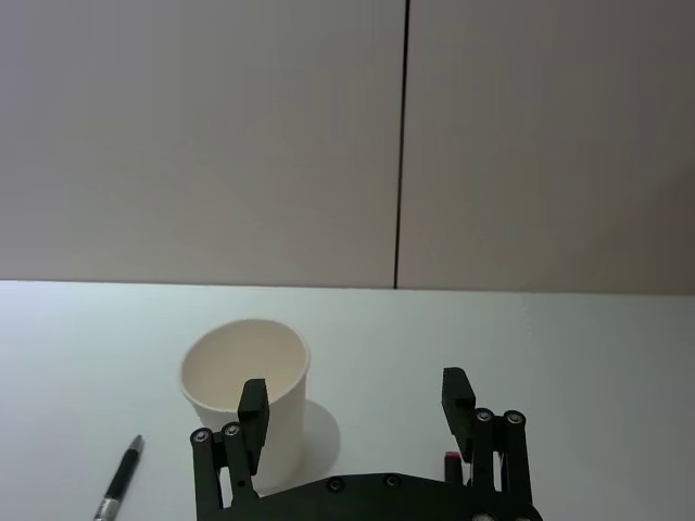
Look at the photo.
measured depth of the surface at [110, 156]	46.9 cm
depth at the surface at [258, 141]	44.8 cm
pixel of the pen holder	[241, 356]
